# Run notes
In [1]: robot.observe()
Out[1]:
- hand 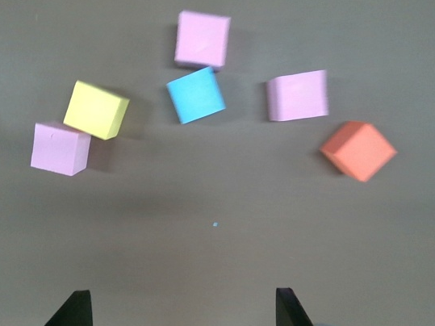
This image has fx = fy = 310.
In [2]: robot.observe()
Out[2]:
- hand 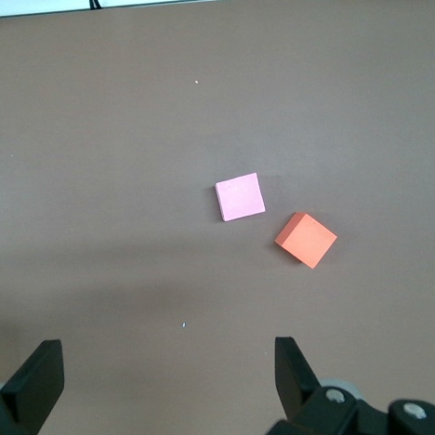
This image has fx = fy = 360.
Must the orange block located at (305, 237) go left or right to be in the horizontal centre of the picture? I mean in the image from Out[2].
left

